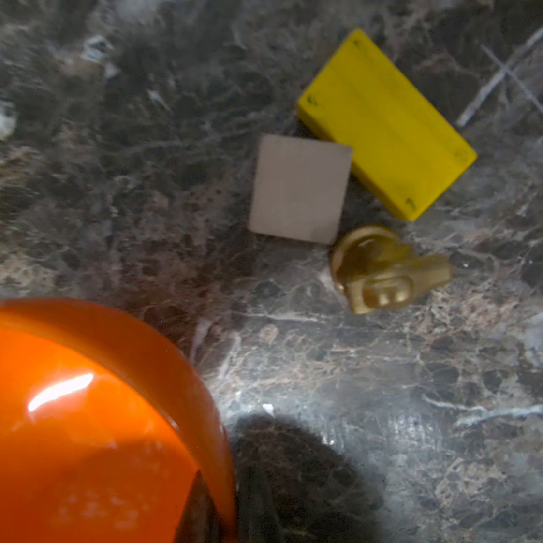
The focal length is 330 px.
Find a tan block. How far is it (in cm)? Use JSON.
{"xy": [300, 188], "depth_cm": 10.8}
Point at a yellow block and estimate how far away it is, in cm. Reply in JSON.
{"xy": [387, 125], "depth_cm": 11.4}
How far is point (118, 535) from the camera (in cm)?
11.9
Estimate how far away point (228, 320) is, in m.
0.153
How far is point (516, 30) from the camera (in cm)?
11.5
